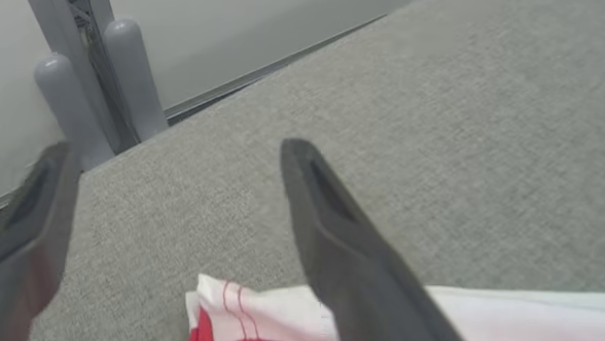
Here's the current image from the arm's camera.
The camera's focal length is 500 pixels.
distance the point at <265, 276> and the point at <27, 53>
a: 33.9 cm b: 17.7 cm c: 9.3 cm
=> a
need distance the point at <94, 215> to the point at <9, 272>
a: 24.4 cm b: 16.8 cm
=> b
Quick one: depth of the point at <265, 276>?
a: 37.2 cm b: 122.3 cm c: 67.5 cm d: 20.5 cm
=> d
